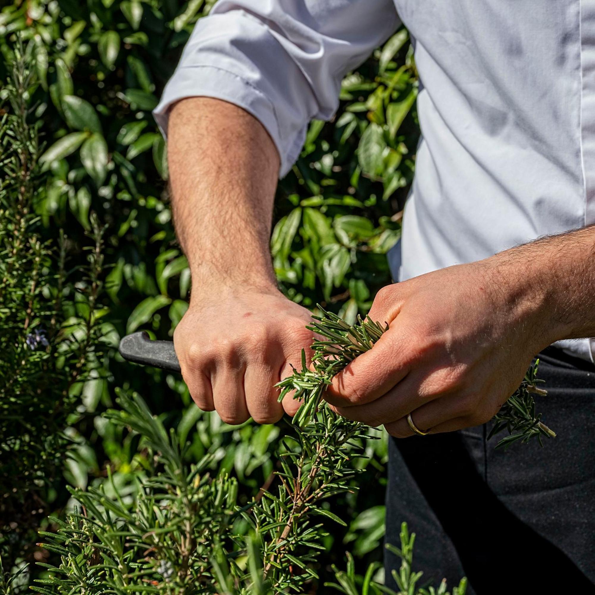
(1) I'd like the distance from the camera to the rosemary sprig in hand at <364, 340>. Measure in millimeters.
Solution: 641 millimeters
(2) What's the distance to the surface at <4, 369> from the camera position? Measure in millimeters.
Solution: 865 millimeters
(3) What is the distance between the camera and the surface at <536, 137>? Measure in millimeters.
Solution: 831 millimeters
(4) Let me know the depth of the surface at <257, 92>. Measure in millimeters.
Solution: 946 millimeters
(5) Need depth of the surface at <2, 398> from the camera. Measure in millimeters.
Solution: 843 millimeters
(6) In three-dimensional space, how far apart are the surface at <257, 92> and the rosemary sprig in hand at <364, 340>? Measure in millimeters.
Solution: 400 millimeters
